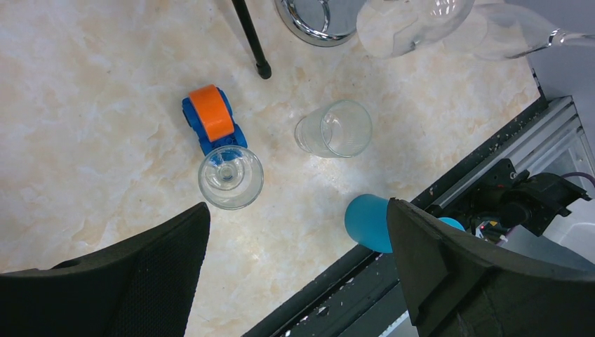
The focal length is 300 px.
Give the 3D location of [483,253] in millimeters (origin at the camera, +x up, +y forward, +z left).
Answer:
(-23, 82, -49)

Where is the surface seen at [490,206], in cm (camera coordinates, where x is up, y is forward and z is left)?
(-6.4, 50.6, -31.7)

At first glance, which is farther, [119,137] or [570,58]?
[570,58]

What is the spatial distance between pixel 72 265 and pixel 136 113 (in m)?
0.357

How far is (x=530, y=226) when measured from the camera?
44.5cm

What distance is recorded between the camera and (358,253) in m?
0.502

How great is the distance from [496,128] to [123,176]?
25.00 inches

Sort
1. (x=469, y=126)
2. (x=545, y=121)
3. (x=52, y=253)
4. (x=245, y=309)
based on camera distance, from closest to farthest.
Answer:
(x=52, y=253)
(x=245, y=309)
(x=469, y=126)
(x=545, y=121)

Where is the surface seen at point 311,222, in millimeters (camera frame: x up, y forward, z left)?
(-82, 468, -14)

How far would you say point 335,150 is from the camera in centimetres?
35.1

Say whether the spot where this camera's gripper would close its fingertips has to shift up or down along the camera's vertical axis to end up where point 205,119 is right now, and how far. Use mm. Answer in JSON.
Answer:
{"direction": "up", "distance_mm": 75}

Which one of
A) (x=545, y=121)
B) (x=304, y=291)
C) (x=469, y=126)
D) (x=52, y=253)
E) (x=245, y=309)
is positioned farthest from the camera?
(x=545, y=121)

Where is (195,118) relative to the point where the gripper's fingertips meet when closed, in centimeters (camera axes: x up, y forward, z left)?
(8.1, 22.4, 13.2)

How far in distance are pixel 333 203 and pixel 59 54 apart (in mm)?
406

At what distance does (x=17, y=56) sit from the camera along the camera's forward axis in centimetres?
34.4

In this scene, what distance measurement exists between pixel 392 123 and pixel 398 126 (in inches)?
0.46

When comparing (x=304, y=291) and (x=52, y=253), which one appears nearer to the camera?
(x=52, y=253)

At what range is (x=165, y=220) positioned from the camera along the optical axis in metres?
0.402

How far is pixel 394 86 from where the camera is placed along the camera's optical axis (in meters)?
0.500

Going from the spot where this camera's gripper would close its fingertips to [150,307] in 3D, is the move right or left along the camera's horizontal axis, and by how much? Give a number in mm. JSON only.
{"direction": "left", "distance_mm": 45}

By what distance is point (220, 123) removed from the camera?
347 mm

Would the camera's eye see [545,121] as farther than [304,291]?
Yes

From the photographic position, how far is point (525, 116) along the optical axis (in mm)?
618

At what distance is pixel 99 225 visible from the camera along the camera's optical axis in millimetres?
379

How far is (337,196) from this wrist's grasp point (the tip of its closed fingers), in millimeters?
335

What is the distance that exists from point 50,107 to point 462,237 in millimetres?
446
